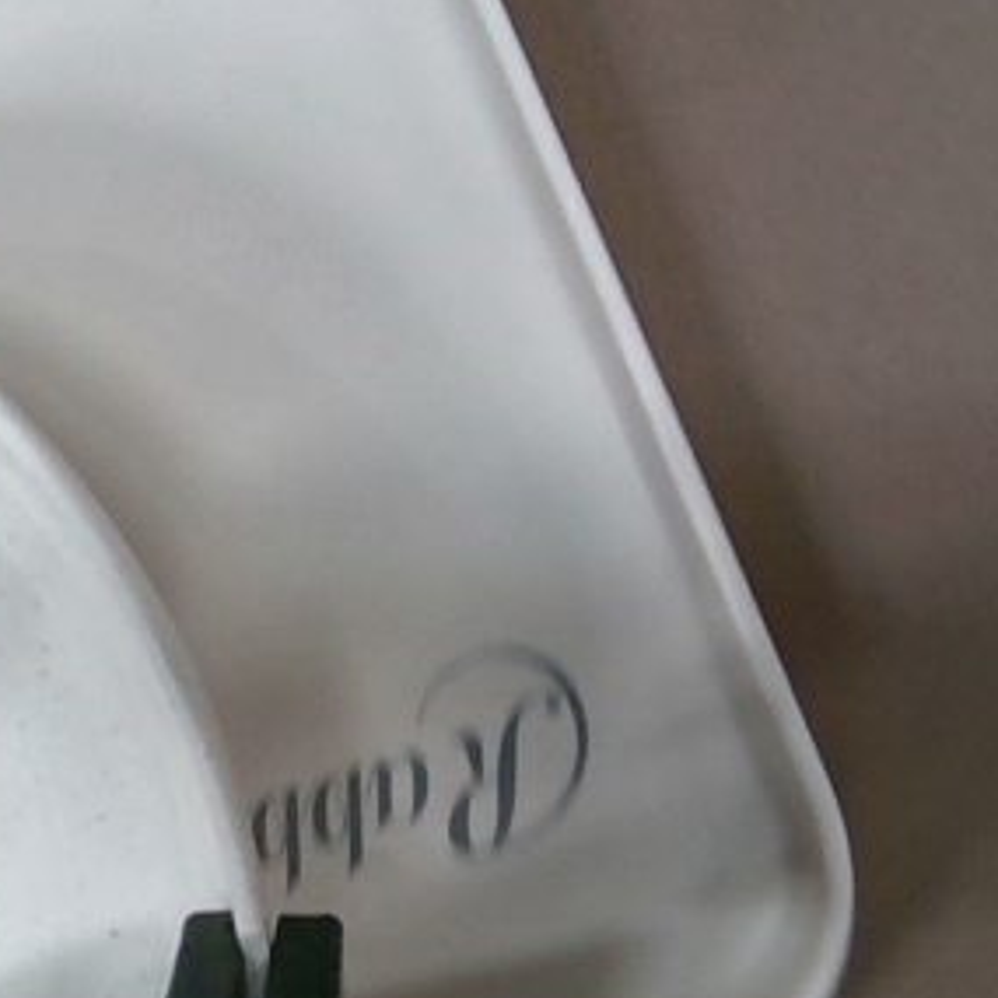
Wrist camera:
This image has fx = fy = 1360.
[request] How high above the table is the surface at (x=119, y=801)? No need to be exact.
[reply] 5 cm.
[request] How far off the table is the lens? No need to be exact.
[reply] 19 cm.
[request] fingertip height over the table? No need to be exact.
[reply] 5 cm.
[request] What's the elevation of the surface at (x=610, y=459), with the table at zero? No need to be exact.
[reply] 0 cm.
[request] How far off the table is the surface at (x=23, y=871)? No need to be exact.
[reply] 5 cm.
